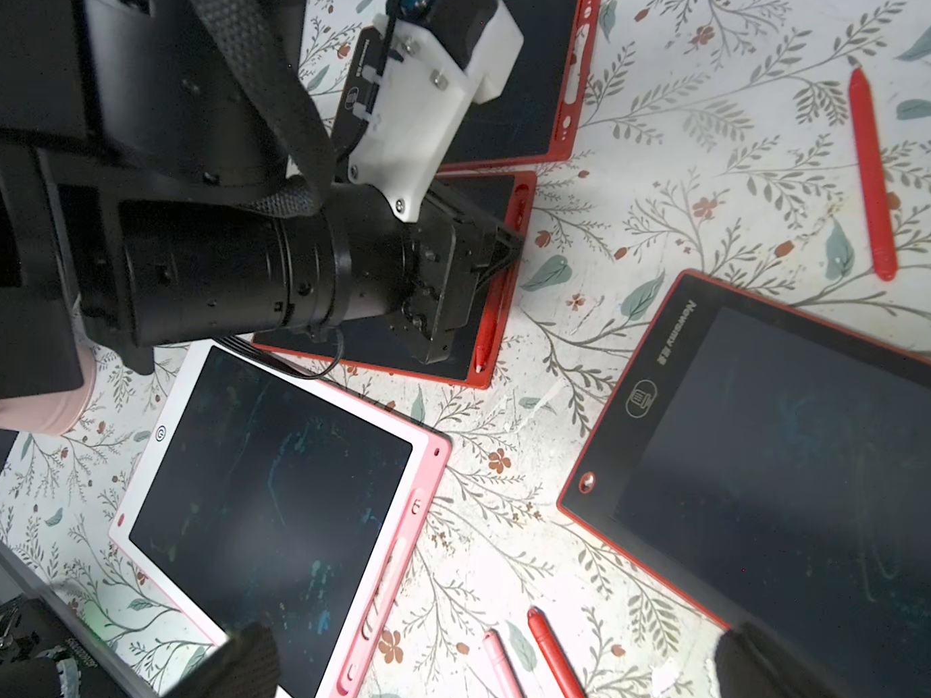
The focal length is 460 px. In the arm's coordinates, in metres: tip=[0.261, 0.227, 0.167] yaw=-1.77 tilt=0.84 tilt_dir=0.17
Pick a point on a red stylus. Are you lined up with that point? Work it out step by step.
Red stylus: at (859, 90)
Spot straight below the gripper: (621, 590)
Offset right in the image ≈ 0.143 m
Offset up in the image ≈ 0.236 m
Image right, in the arm's axes = (cos(yaw), sin(yaw)) = (cos(-1.77), sin(-1.77)) = (-0.198, -0.980)
Image up, in the arm's axes = (-sin(yaw), cos(yaw)) = (0.980, -0.198)
Move = offset right · image right + offset up · image up = 0.143 · (-0.198, -0.980) + 0.236 · (0.980, -0.198) = (0.203, -0.187) m
New position = tip + move = (0.261, 0.227) + (0.203, -0.187) = (0.464, 0.040) m
Distance to move = √(0.203² + (-0.187)²) = 0.276 m
Lined up (within 0.02 m)? 0.276 ≥ 0.02, so no
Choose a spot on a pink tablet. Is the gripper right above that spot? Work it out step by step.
Pink tablet: at (270, 515)
Spot straight below the gripper: (621, 590)
Offset right in the image ≈ -0.241 m
Offset up in the image ≈ 0.038 m
Image right, in the arm's axes = (cos(yaw), sin(yaw)) = (cos(-1.77), sin(-1.77)) = (-0.198, -0.980)
Image up, in the arm's axes = (-sin(yaw), cos(yaw)) = (0.980, -0.198)
Move = offset right · image right + offset up · image up = -0.241 · (-0.198, -0.980) + 0.038 · (0.980, -0.198) = (0.085, 0.229) m
New position = tip + move = (0.261, 0.227) + (0.085, 0.229) = (0.346, 0.456) m
Distance to move = √(0.085² + 0.229²) = 0.244 m
Lined up (within 0.02 m)? 0.244 ≥ 0.02, so no
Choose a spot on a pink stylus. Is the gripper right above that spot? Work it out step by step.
Pink stylus: at (508, 687)
Spot straight below the gripper: (621, 590)
Offset right in the image ≈ -0.061 m
Offset up in the image ≈ -0.046 m
Image right, in the arm's axes = (cos(yaw), sin(yaw)) = (cos(-1.77), sin(-1.77)) = (-0.198, -0.980)
Image up, in the arm's axes = (-sin(yaw), cos(yaw)) = (0.980, -0.198)
Move = offset right · image right + offset up · image up = -0.061 · (-0.198, -0.980) + (-0.046) · (0.980, -0.198) = (-0.033, 0.069) m
New position = tip + move = (0.261, 0.227) + (-0.033, 0.069) = (0.228, 0.296) m
Distance to move = √((-0.033)² + 0.069²) = 0.076 m
Lined up (within 0.02 m)? 0.076 ≥ 0.02, so no
